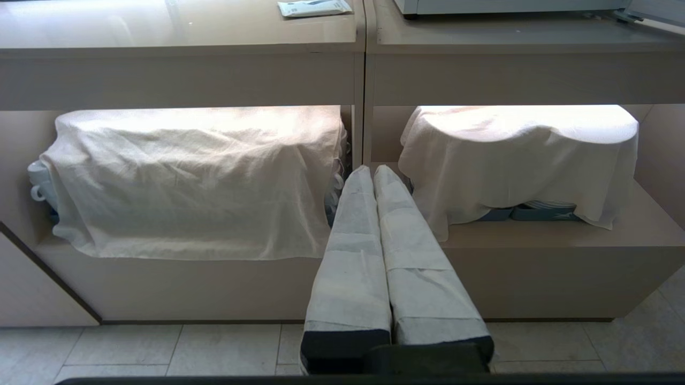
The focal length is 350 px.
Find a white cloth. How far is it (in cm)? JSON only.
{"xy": [491, 156], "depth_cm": 79.2}
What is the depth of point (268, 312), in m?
1.09
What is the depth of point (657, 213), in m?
0.94
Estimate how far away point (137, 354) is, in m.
1.09
